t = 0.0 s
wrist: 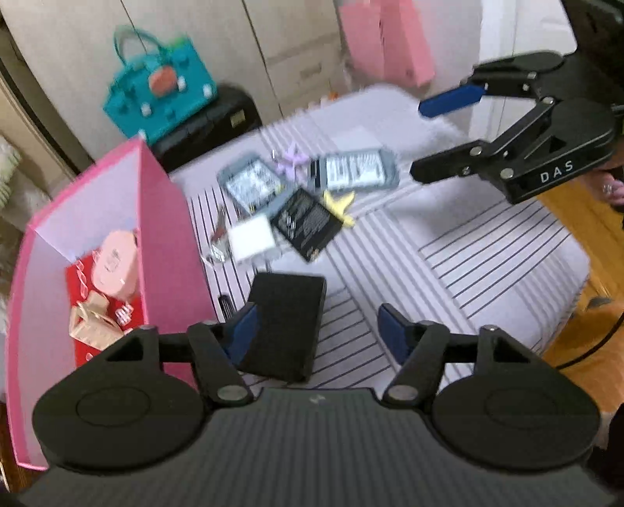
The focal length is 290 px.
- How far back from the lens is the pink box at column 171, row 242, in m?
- 0.224m
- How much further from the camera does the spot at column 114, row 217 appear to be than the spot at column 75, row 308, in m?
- 0.082m
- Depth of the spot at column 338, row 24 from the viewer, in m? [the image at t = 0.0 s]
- 0.923m
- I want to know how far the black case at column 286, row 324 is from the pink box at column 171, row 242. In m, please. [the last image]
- 0.117m
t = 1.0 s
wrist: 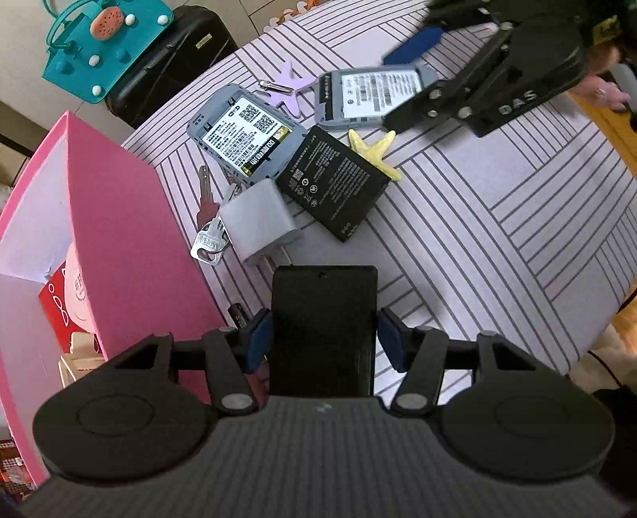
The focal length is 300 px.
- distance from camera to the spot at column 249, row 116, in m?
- 0.210m
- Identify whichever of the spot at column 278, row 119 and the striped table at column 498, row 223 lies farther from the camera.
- the spot at column 278, row 119
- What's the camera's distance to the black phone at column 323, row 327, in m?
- 0.160m
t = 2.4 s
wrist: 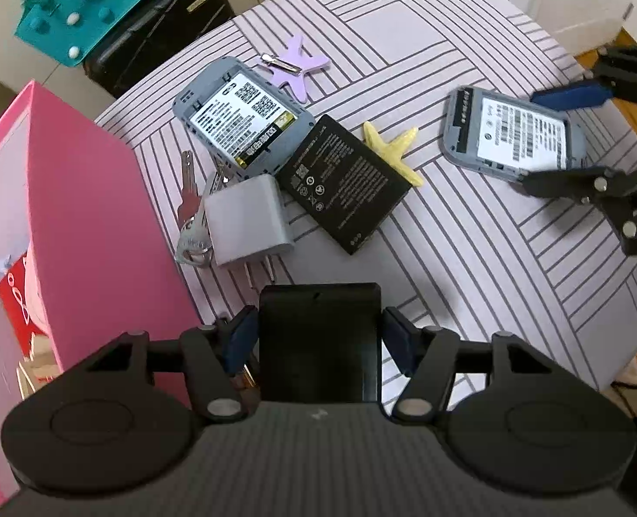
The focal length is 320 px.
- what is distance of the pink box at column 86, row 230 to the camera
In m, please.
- 0.121m
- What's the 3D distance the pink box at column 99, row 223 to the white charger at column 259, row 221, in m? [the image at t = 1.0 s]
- 0.095m
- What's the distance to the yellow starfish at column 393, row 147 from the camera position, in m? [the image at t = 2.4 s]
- 0.168m
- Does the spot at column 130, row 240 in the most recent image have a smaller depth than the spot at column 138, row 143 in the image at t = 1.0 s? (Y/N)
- Y
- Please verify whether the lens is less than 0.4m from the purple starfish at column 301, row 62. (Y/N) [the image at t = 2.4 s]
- Y
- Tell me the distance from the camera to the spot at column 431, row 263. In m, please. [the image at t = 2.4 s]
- 0.168m
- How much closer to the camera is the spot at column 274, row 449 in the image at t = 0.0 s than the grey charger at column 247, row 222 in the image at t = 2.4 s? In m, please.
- 0.125m
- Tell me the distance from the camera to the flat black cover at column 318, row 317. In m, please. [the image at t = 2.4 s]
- 0.148m
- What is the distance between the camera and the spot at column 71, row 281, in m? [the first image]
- 0.278m
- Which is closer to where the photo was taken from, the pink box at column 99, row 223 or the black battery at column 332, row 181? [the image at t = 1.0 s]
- the pink box
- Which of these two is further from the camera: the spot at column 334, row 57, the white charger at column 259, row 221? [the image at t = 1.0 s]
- the spot at column 334, row 57
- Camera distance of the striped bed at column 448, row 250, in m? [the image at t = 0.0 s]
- 0.243m
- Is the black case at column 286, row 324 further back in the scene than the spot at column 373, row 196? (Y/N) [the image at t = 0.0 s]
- N
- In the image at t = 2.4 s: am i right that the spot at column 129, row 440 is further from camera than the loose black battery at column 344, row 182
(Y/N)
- N
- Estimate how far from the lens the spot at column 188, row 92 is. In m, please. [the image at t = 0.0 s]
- 0.692m
